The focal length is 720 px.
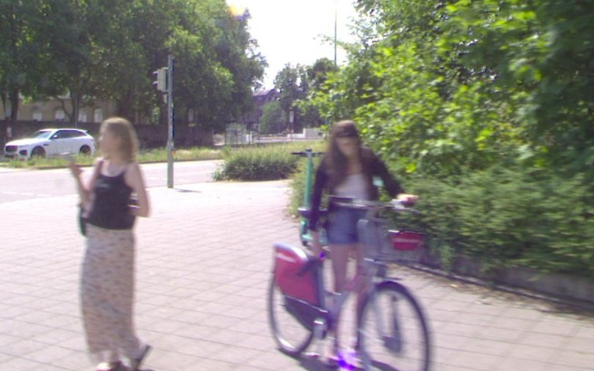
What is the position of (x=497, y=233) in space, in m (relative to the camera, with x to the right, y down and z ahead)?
(1.83, 0.42, 6.70)

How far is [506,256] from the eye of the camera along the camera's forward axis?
6.68 meters

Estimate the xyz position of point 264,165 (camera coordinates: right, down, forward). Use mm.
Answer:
(-997, -580, 21988)

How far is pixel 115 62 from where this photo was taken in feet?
170

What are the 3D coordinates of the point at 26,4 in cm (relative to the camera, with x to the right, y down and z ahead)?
(-1726, -1113, 4519)

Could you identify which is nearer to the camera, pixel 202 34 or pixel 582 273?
pixel 582 273

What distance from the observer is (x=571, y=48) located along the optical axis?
6061 millimetres

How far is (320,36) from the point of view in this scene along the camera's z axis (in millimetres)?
11796

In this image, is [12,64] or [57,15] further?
[57,15]

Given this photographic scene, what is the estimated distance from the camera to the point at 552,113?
647cm

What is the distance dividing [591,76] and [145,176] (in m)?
4.75

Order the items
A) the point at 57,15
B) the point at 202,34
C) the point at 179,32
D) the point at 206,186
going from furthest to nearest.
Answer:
the point at 202,34 → the point at 179,32 → the point at 57,15 → the point at 206,186

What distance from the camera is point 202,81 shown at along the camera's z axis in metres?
67.6

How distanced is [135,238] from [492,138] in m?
4.85

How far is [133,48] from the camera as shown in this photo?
51792 mm

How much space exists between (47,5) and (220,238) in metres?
45.5

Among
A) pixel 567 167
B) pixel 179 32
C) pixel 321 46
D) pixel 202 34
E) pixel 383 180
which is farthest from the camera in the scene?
pixel 202 34

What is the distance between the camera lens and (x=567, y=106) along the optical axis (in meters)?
6.52

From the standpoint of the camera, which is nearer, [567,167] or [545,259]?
[545,259]

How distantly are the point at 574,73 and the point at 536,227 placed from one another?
163 cm

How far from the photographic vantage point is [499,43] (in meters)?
7.60

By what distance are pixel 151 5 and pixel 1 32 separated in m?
11.6

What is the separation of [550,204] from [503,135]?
352 cm
